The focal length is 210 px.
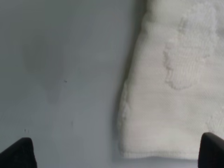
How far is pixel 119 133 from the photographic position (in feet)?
0.50

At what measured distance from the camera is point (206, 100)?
5.98 inches

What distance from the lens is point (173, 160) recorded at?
180 millimetres

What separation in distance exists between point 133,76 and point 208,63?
0.05 metres

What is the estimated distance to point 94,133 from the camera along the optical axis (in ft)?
0.55

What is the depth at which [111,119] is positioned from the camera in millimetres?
161

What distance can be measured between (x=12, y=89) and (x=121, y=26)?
0.281 feet

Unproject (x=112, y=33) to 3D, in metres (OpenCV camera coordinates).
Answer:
(0.000, -0.032, 0.132)

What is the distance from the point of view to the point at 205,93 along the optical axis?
0.15 m

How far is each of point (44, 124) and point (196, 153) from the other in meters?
0.12

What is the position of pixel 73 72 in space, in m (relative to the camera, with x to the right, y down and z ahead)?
(-0.026, -0.008, 0.144)

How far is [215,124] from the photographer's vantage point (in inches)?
6.36

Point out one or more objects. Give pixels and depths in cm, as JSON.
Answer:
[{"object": "cream-white towel", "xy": [171, 95], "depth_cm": 14.3}]

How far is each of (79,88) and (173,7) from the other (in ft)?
0.26

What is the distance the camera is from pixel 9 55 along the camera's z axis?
0.453ft

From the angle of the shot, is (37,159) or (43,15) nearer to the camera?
(43,15)
